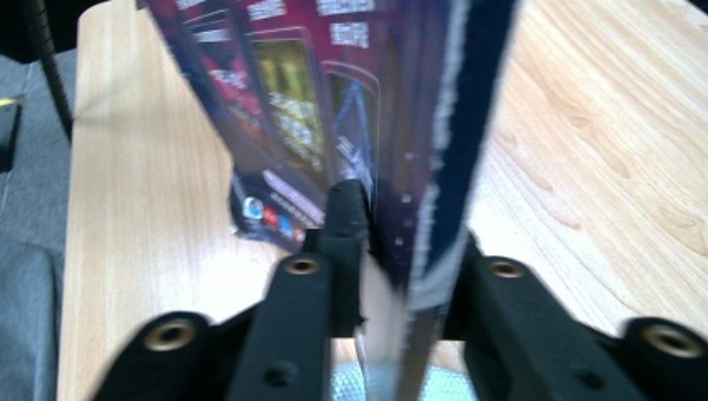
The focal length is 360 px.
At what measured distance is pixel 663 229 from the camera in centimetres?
24.6

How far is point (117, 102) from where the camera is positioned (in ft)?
1.170

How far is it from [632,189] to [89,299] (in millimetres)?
402

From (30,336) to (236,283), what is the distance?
210 millimetres

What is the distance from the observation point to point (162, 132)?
332mm

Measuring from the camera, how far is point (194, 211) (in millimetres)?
288

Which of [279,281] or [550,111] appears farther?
[550,111]

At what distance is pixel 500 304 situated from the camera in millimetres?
61

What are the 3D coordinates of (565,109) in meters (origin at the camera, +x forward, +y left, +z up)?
(0.302, -0.179, 0.077)

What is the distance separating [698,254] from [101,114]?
19.69 inches

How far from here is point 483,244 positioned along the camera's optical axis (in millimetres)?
252

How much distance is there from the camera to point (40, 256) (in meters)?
0.354

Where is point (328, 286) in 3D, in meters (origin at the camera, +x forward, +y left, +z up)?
(0.065, 0.004, -0.015)

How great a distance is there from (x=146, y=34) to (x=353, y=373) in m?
0.417

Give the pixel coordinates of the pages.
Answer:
(426, 208)

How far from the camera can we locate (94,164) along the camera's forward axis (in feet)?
1.054

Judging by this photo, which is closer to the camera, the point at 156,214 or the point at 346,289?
the point at 346,289

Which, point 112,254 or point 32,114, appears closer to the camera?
point 112,254
